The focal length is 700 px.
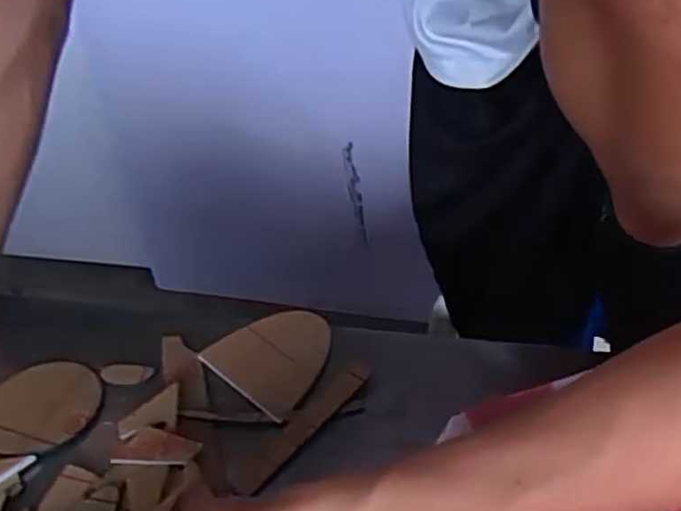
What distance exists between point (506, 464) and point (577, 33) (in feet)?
0.500

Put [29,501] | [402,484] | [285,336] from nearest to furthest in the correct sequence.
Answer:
1. [402,484]
2. [29,501]
3. [285,336]

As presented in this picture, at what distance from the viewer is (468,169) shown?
0.556 meters

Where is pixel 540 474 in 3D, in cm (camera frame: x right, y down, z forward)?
(7.4, 8.1, 24.8)

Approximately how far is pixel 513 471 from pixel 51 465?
0.992 feet

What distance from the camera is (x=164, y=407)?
0.450 meters

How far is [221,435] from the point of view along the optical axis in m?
0.435

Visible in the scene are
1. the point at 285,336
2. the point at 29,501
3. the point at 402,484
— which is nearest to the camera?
the point at 402,484

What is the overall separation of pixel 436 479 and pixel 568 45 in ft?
0.539

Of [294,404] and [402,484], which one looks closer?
[402,484]

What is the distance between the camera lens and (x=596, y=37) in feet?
0.674

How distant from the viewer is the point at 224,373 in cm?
46.8

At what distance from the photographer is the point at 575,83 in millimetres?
249

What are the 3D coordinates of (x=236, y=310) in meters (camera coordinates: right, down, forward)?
(-0.147, 0.082, 1.047)

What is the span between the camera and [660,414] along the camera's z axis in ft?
0.769

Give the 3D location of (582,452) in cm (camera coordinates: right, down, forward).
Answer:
(8.8, 7.2, 24.3)

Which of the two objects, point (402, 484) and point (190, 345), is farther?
point (190, 345)

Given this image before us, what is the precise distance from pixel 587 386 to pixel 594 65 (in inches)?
4.69

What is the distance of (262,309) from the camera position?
3.560 feet

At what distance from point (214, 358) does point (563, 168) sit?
28.2cm

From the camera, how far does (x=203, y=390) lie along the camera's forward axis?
46.3 centimetres
